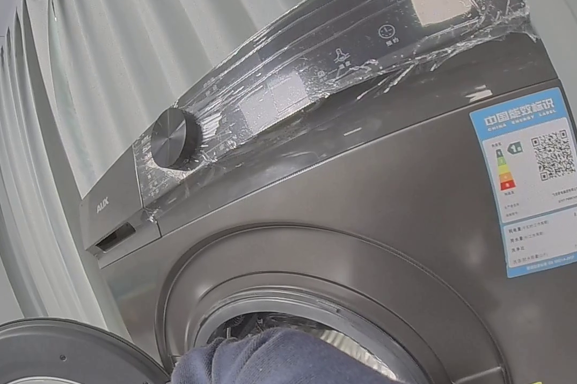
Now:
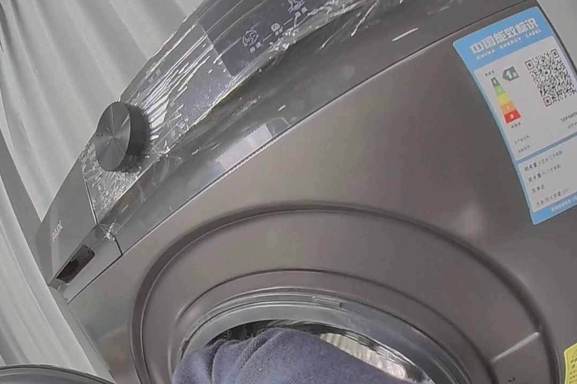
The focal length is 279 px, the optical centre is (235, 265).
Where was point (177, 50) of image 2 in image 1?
[234, 71]
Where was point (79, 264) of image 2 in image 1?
[117, 237]
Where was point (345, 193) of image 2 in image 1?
[355, 223]
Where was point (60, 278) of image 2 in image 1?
[99, 246]
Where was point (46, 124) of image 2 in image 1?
[93, 90]
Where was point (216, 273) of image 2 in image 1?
[240, 267]
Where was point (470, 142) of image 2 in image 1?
[466, 200]
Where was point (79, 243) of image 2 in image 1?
[123, 220]
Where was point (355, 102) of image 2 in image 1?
[376, 150]
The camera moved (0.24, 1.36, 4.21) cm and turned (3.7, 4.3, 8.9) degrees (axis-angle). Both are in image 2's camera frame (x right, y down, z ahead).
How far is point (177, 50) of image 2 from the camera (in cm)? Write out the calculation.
Match in image 1: (234, 71)
Lens distortion: too large to triangulate
Depth by eye ≈ 17.3 cm
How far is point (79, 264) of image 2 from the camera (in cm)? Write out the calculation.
Match in image 1: (117, 237)
Lens distortion: too large to triangulate
Depth by eye ≈ 33.2 cm
